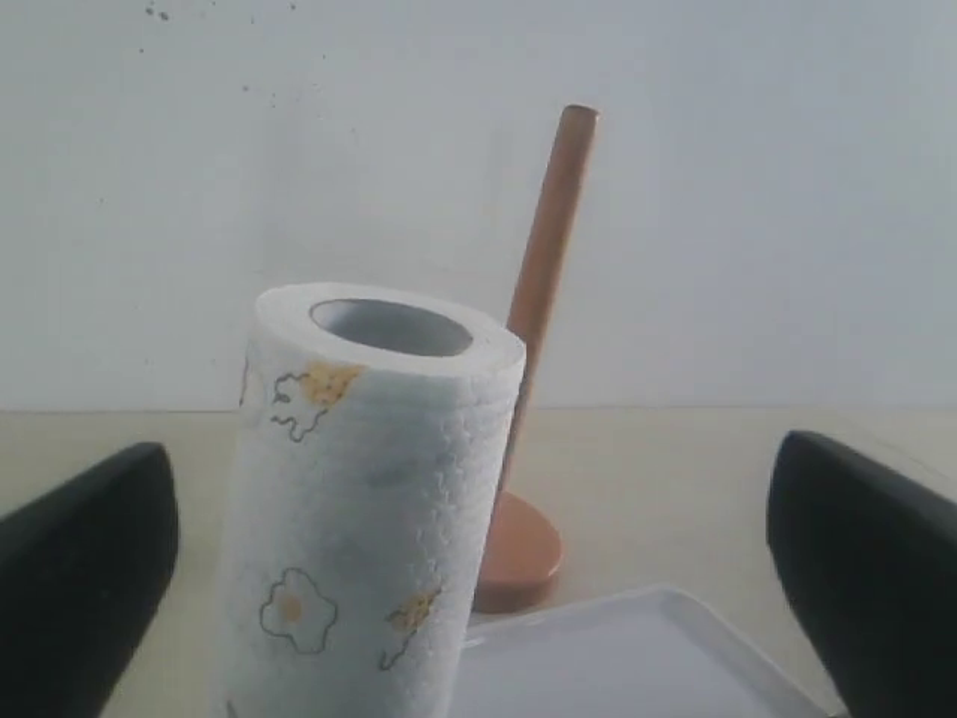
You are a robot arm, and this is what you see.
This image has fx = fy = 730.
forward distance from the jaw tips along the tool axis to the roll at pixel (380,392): 6.4 cm.
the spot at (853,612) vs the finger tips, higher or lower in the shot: Lower.
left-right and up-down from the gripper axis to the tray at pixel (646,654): Right: 10.6 cm, down: 28.7 cm.
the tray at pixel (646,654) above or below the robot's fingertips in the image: Below.
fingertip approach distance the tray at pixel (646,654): 26.6 cm.
